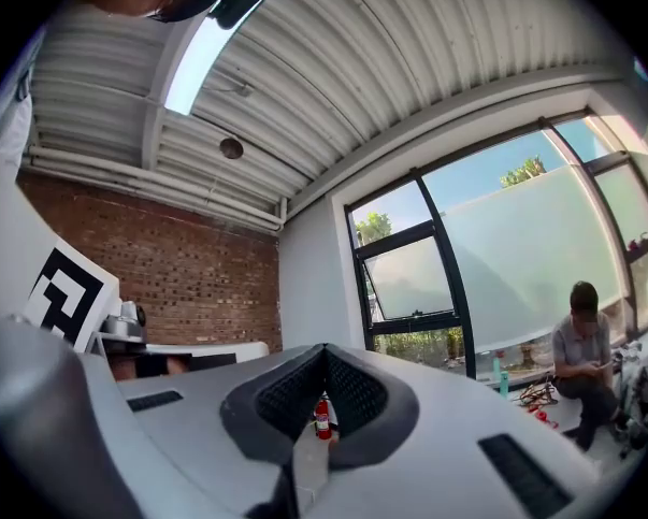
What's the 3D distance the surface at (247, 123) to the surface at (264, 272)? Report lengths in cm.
173.1 cm
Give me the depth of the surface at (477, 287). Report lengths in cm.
100.3 cm
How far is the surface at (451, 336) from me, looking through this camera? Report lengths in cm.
115.3 cm
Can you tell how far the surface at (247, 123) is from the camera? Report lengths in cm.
116.1 cm
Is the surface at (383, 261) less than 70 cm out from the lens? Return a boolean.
false
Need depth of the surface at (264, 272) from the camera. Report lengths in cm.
213.9 cm
